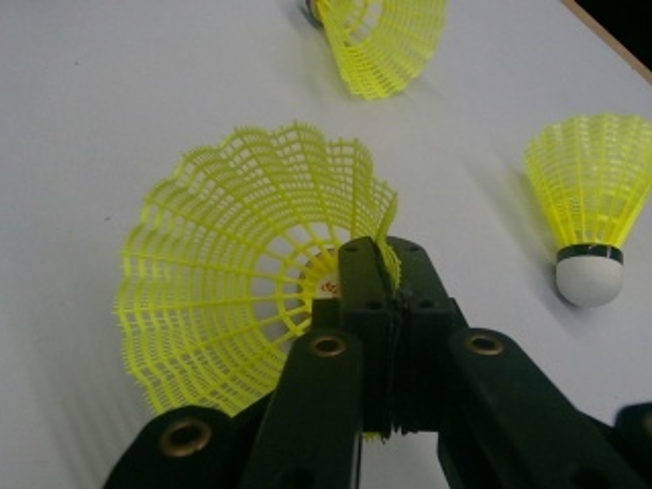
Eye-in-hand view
Input: What is the real-world size of the yellow plastic shuttlecock at [600, 155] at its longest, in mm? No need to be exact. Reply in plain English.
Output: Around 70 millimeters, longest side.
Input: What's the camera depth reading for the yellow plastic shuttlecock at [600, 155], in mm? No need to be exact. Reply in plain English.
Output: Roughly 195 millimeters.
